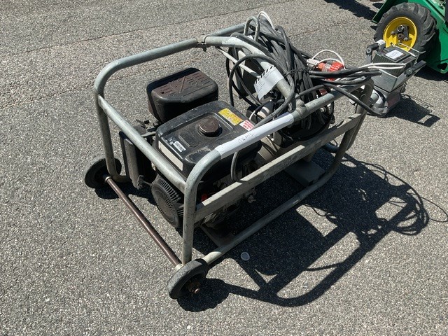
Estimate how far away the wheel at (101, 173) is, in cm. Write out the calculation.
Opposite edges: (86, 185), (116, 158)
Physical size ≈ 17.4 cm
Size in pixels = √((116 - 86)² + (185 - 158)²) = 40 px
Focal length ≈ 380 px
Depth = focal length · physical size / size in pixels = 380 · 17.4 / 40 = 165.3 cm
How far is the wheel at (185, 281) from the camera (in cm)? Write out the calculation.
Opposite edges: (168, 294), (208, 265)
Physical size ≈ 17.4 cm
Size in pixels = √((208 - 168)² + (294 - 265)²) = 49 px
Depth = focal length · physical size / size in pixels = 380 · 17.4 / 49 = 134.9 cm
